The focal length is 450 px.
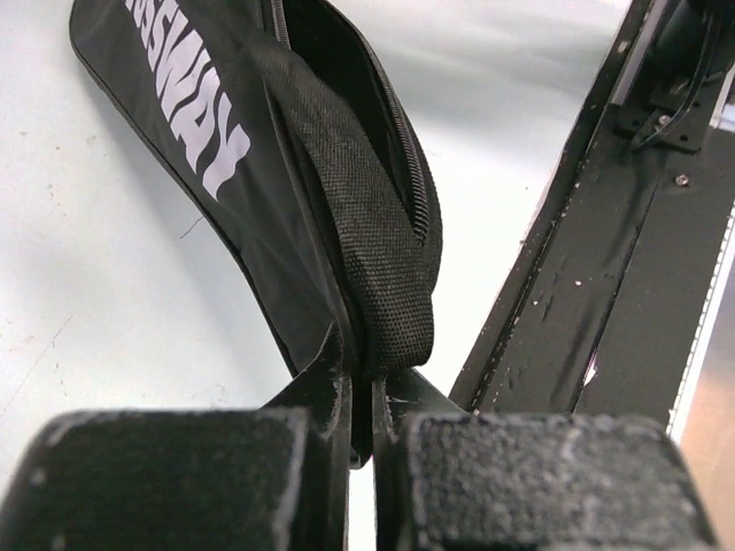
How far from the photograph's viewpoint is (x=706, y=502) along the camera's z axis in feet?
0.942

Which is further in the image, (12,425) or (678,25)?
(678,25)

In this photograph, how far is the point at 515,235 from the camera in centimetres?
37.3

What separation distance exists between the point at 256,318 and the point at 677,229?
345mm

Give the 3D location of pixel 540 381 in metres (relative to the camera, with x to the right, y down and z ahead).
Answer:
(0.123, 0.074, 0.324)

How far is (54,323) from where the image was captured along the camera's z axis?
379 mm

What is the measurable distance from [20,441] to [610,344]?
17.86 inches

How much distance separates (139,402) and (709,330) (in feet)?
1.421

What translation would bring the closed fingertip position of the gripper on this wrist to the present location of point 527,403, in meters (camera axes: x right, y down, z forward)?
(0.113, 0.071, 0.170)

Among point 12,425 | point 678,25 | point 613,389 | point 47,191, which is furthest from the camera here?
point 47,191

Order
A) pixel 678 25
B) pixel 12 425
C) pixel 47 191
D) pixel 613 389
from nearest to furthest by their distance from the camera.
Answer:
pixel 613 389, pixel 12 425, pixel 678 25, pixel 47 191

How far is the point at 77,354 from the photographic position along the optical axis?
0.366 m

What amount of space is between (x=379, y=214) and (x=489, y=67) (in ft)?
1.283

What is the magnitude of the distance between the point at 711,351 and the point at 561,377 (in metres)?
0.110

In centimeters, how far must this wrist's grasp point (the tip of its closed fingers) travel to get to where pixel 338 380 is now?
5.4

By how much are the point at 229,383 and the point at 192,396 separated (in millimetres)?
30

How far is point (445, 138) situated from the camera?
1.359 feet

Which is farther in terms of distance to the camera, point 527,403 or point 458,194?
point 458,194

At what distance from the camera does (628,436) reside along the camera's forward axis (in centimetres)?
3.3

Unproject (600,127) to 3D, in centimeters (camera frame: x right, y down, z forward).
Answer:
(20.6, -13.7, 40.2)

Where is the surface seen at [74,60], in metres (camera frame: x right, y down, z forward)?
(-0.335, -0.246, 0.500)

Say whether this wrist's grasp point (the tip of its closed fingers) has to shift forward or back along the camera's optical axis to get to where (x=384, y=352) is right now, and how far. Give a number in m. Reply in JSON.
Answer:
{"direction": "back", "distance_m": 0.044}

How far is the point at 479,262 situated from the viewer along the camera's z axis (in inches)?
14.42

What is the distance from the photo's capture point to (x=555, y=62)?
0.438m

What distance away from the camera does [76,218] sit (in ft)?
1.371

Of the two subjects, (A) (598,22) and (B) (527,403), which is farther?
(A) (598,22)

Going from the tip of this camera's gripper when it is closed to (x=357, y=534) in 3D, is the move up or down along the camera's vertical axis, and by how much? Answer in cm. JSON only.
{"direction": "down", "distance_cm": 15.4}
